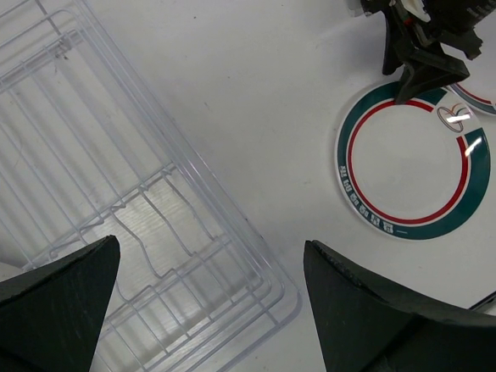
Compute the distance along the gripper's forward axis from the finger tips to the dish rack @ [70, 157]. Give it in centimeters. Measured along the approach axis, the fingertips are short of the dish rack @ [70, 157] by 20.7cm.
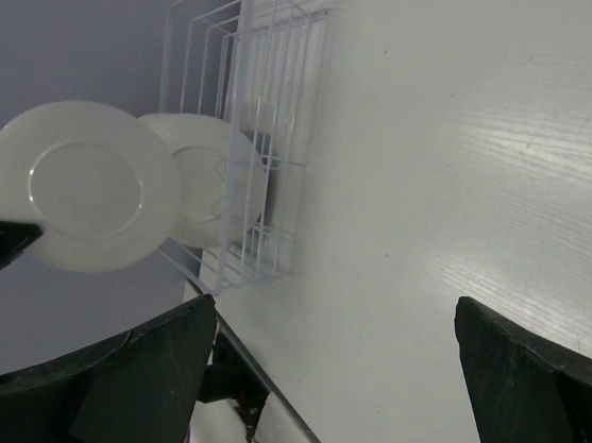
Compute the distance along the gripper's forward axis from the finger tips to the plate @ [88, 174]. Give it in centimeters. Measured along the approach axis, the fingertips are short of the plate @ [88, 174] by 28.5cm.
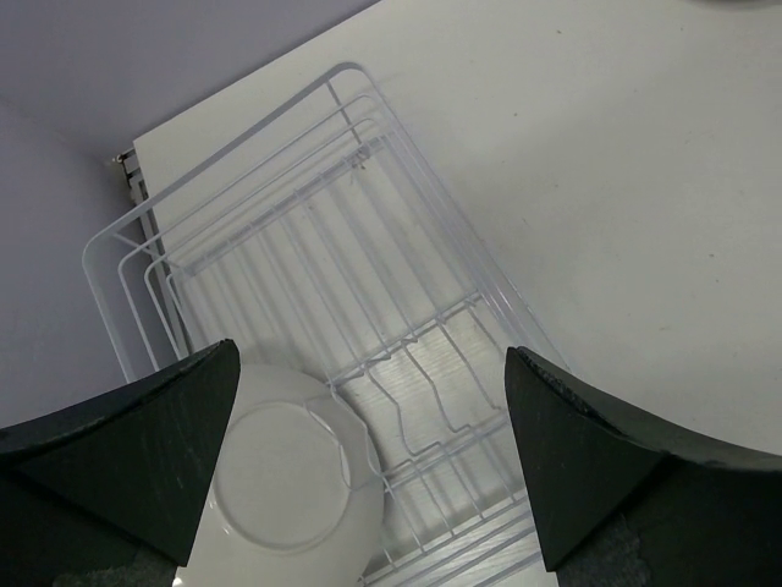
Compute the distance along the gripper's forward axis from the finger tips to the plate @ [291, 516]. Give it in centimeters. Measured along the approach axis, the fingertips are short of the plate @ [291, 516] by 1.3cm.
